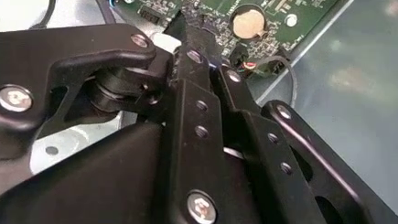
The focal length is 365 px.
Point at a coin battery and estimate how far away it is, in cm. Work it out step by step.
Location: (248, 20)
Edge pixels: (230, 22), (266, 22)
Apparent size = 266 - 230 = 36 px
Actual size ≈ 2.2 cm
Depth = focal length · actual size / apparent size = 365 · 2.2 / 36 = 22.3 cm
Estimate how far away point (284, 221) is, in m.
0.071
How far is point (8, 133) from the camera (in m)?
0.064
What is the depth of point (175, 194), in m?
0.063
